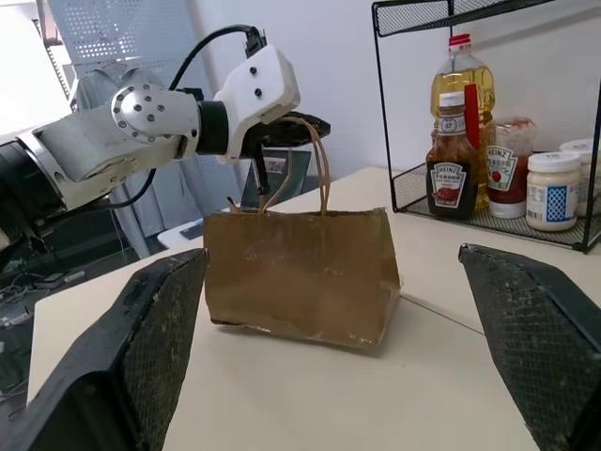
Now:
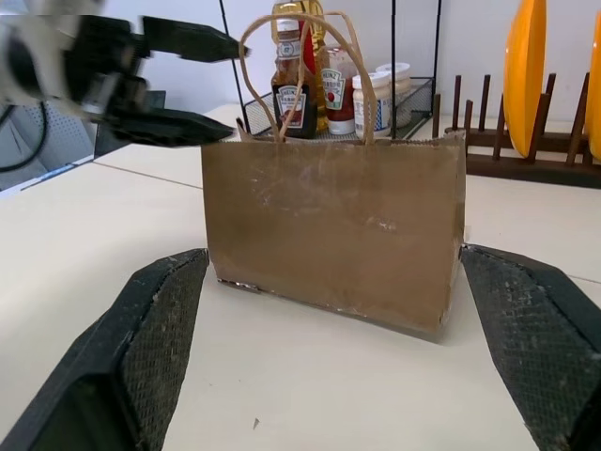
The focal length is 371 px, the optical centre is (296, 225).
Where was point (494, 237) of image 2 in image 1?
out of view
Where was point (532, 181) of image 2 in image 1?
out of view
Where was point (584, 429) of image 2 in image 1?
on the gripper
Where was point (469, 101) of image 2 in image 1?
out of view
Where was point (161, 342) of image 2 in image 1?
on the gripper
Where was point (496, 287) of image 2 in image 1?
on the gripper
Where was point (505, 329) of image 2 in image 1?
on the gripper
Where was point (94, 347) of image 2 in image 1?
on the gripper
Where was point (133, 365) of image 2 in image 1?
on the gripper
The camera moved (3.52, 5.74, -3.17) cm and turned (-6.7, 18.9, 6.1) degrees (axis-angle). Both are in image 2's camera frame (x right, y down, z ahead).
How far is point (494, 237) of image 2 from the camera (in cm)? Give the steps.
Same point in image 1: out of view, so can't triangulate
Depth by eye ≈ 35.3 cm
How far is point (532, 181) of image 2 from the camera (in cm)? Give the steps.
Same point in image 1: out of view, so can't triangulate
Depth by eye ≈ 43.0 cm
